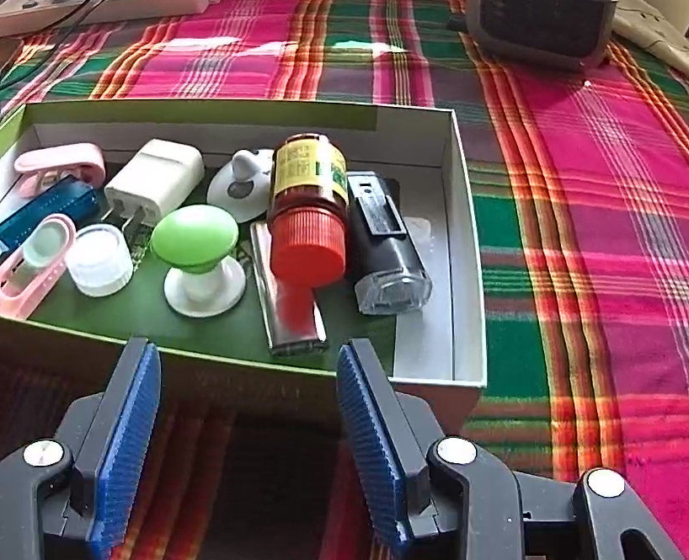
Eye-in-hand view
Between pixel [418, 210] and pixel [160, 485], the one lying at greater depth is pixel [418, 210].
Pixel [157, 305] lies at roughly twenty centimetres from the camera.
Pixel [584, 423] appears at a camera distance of eighteen centimetres.
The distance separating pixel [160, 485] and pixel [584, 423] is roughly fifteen centimetres.
